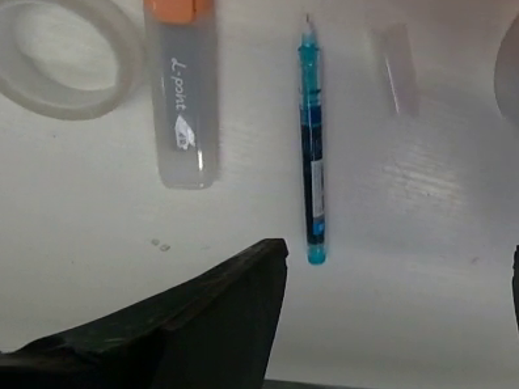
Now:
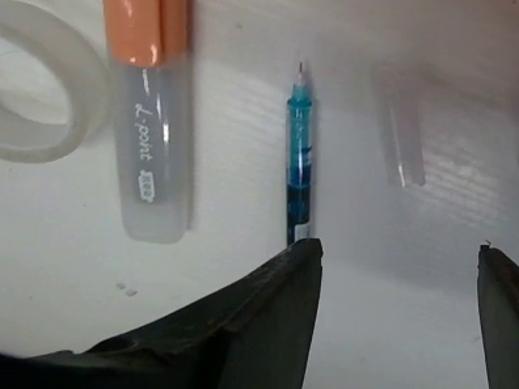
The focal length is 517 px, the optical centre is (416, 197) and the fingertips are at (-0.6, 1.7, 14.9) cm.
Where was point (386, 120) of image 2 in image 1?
[381, 60]
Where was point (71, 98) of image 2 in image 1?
[117, 56]
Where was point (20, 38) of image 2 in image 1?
[72, 4]
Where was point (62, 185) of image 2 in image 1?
[102, 145]
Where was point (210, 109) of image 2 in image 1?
[232, 61]
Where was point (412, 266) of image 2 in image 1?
[415, 192]
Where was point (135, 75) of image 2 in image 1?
[170, 33]
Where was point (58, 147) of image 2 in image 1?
[107, 101]
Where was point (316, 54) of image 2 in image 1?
[319, 6]
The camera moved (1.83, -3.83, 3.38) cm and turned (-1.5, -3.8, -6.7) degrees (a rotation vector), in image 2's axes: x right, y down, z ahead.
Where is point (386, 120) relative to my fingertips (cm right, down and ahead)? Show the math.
Same point in image 1: (381, 60)
Lens distortion: small
With the camera's turn undone = (381, 60) rotated by (1.5, 3.8, 6.7) degrees = (432, 44)
Shift in y = 44 − 120 = -76 px
Pixels from centre = 44 − 197 = -153 px
Depth = (focal length × move down − pixels from centre × move ahead) / shift = (517 × (-3.83) − (-153) × 3.38) / (-76) = (-1980.11 − (-517.14)) / (-76) = -1462.97 / (-76) = 19.2 cm
Right of the camera = (x − centre x) × depth / focal length = (386 − 416) × 19.2 / 517 = -1.1 cm
Down from the camera = (y − centre y) × depth / focal length = (120 − 197) × 19.2 / 517 = -2.9 cm
From the fingertips = (right, down, depth) − fingertips = (-1.1, -2.9, 19.2) − (-0.6, 1.7, 14.9) = (-0.5, -4.6, 4.3) cm
Between the fingers? no
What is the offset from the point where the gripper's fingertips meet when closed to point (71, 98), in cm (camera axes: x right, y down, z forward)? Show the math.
Same point in image 1: (117, 56)
Lens distortion: small
With the camera's turn undone = (117, 56) rotated by (1.5, 3.8, 6.7) degrees = (177, 15)
Shift in x = 177 − 71 = 106 px
Pixels from centre = 177 − 416 = -239 px
Depth = (focal length × move right − pixels from centre × move ahead) / shift = (517 × 1.83 − (-239) × 3.38) / 106 = (946.11 − (-807.82)) / 106 = 1753.93 / 106 = 16.5 cm
Right of the camera ≈ -11.2 cm
Down from the camera ≈ -3.2 cm
From the fingertips = (right, down, depth) − fingertips = (-11.2, -3.2, 16.5) − (-0.6, 1.7, 14.9) = (-10.6, -4.9, 1.6) cm
Between the fingers? no
